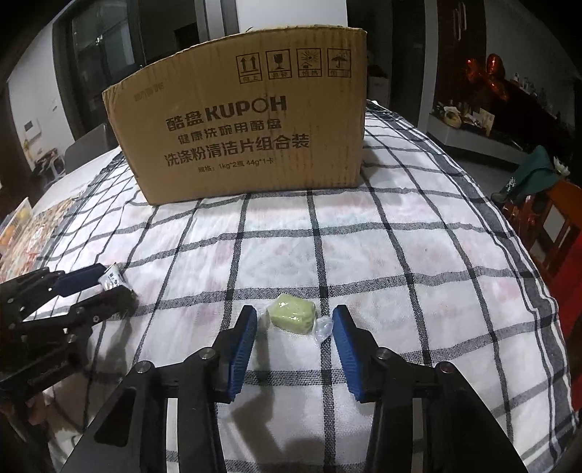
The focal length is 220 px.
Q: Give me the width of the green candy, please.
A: 2.7cm.
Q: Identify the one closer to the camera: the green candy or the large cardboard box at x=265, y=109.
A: The green candy.
